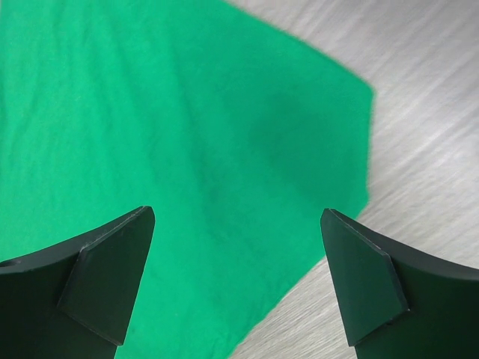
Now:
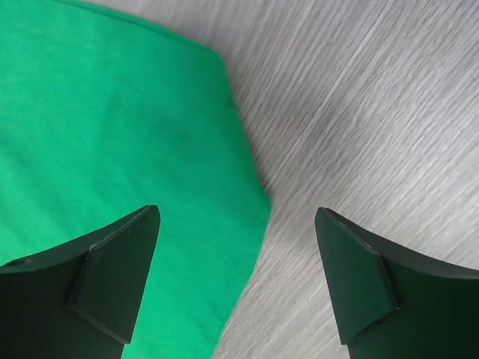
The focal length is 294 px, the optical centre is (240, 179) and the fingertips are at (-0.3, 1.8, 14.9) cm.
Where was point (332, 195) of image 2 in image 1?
[413, 205]
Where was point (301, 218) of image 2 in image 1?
[384, 217]
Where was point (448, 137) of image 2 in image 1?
out of view
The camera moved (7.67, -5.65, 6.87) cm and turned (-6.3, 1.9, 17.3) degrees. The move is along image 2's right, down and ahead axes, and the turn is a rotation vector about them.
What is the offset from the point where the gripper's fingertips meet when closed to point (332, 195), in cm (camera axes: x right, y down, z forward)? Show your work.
Match in image 1: (413, 205)
Lens distortion: small
With the camera's turn undone = (413, 205) rotated by (6.3, -1.9, -17.3) degrees = (396, 122)
Parallax in y = 122 - 195 = -73 px
Pixels from centre = 122 - 179 = -57 px
Depth = (focal length * move down - pixels from centre * move ahead) / parallax = (294 * (-5.65) - (-57) * 6.87) / (-73) = (-1661.1 - (-391.59)) / (-73) = -1269.51 / (-73) = 17.4 cm
Right of the camera = (x - centre x) * depth / focal length = (332 - 240) * 17.4 / 294 = 5.4 cm
Down from the camera = (y - centre y) * depth / focal length = (195 - 179) * 17.4 / 294 = 0.9 cm
Offset = (right, down, depth) - fingertips = (5.4, 0.9, 17.4) - (-0.3, 1.8, 14.9) = (5.7, -0.9, 2.5) cm
Would closing now pinch that exact spot? no
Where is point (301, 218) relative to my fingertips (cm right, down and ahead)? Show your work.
Match in image 1: (384, 217)
Lens distortion: small
With the camera's turn undone = (384, 217) rotated by (6.3, -1.9, -17.3) degrees = (372, 142)
Parallax in y = 142 - 218 = -76 px
Pixels from centre = 142 - 179 = -37 px
Depth = (focal length * move down - pixels from centre * move ahead) / parallax = (294 * (-5.65) - (-37) * 6.87) / (-76) = (-1661.1 - (-254.19)) / (-76) = -1406.91 / (-76) = 18.5 cm
Right of the camera = (x - centre x) * depth / focal length = (301 - 240) * 18.5 / 294 = 3.8 cm
Down from the camera = (y - centre y) * depth / focal length = (218 - 179) * 18.5 / 294 = 2.5 cm
Offset = (right, down, depth) - fingertips = (3.8, 2.5, 18.5) - (-0.3, 1.8, 14.9) = (4.1, 0.7, 3.6) cm
Would closing now pinch that exact spot? no
